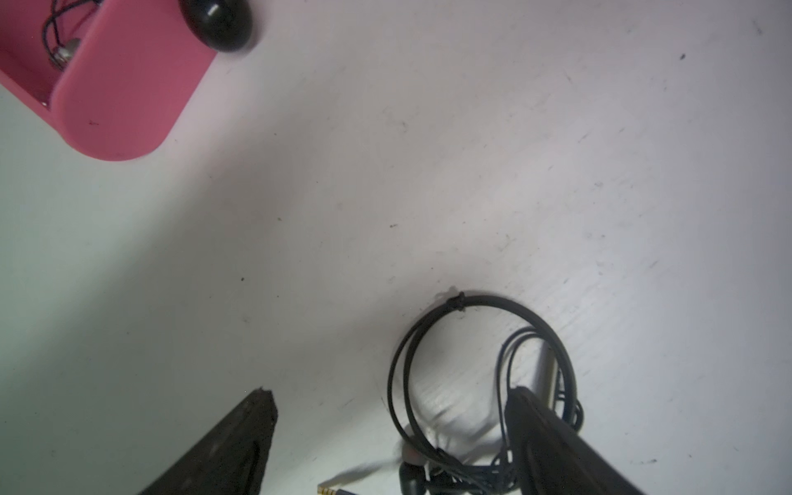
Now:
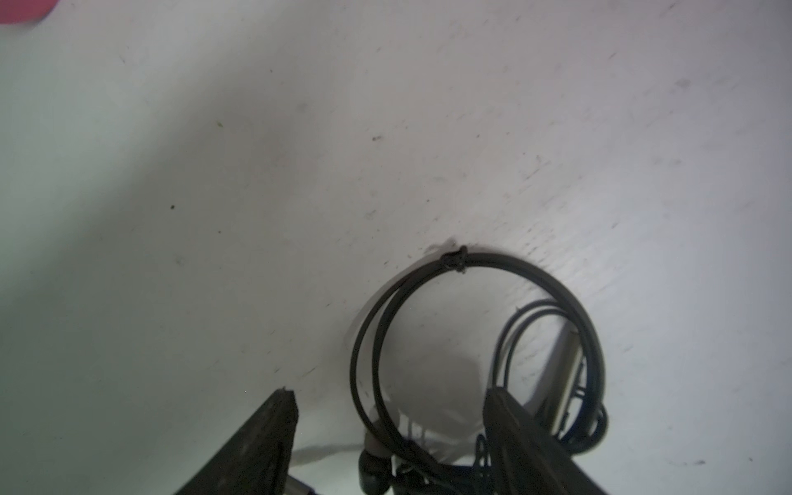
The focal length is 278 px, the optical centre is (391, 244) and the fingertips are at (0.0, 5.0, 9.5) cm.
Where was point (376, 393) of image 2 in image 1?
[409, 413]
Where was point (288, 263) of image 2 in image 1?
[331, 317]
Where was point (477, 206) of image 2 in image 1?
[467, 271]
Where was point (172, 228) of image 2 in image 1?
[241, 295]
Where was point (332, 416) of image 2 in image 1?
[369, 438]
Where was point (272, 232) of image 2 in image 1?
[318, 295]
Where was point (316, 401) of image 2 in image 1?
[353, 427]
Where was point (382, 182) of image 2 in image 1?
[398, 255]
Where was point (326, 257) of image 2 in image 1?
[360, 311]
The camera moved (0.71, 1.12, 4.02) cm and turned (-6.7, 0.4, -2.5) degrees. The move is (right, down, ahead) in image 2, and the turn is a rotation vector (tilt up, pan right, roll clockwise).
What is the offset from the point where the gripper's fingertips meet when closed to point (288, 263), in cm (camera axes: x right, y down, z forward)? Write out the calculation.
Same point in image 1: (331, 317)
Lens distortion: small
Corrected for the turn = (331, 317) rotated by (6.7, -0.4, 2.5) degrees = (328, 281)
Shift in x = 328 − 288 = 40 px
Pixels from centre = 328 − 391 = -63 px
Depth = (focal length × move right − pixels from centre × move ahead) ÷ shift = (278 × 0.71 − (-63) × 4.02) ÷ 40 = (197.38 − (-253.26)) ÷ 40 = 450.64 ÷ 40 = 11.3 cm
Right of the camera = (x − centre x) × depth ÷ focal length = (288 − 391) × 11.3 ÷ 278 = -4.2 cm
Down from the camera = (y − centre y) × depth ÷ focal length = (263 − 244) × 11.3 ÷ 278 = 0.8 cm
Offset = (right, down, depth) − fingertips = (-4.2, 0.8, 11.3) − (0.0, 5.0, 9.5) = (-4.2, -4.2, 1.8) cm
Would the fingertips close on that exact spot? no
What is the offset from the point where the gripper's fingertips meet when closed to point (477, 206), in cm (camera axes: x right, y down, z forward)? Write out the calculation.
Same point in image 1: (467, 271)
Lens distortion: small, but non-square pixels can throw off triangulation
Depth ≈ 9.8 cm
Right of the camera = (x − centre x) × depth ÷ focal length = (477 − 391) × 9.8 ÷ 278 = 3.0 cm
Down from the camera = (y − centre y) × depth ÷ focal length = (206 − 244) × 9.8 ÷ 278 = -1.3 cm
Offset = (right, down, depth) − fingertips = (3.0, -1.3, 9.8) − (0.0, 5.0, 9.5) = (3.0, -6.3, 0.3) cm
Would the fingertips close on that exact spot? no
